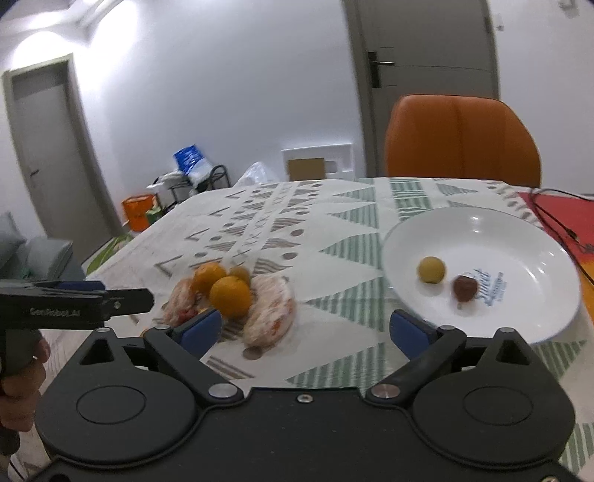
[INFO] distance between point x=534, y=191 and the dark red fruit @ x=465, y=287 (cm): 39
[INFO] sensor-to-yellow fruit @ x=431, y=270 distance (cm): 24
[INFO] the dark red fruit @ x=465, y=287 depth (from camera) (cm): 21
